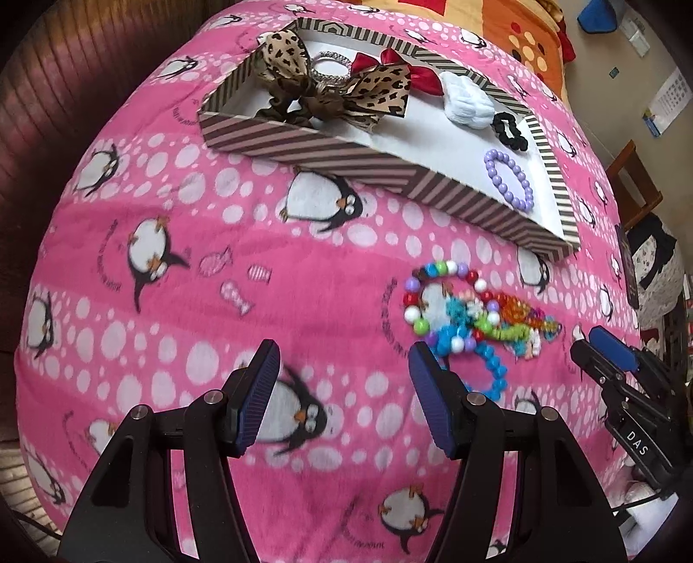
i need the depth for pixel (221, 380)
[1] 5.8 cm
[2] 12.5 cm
2
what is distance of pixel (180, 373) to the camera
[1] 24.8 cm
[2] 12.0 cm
2
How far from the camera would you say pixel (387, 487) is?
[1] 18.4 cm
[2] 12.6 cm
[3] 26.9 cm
2
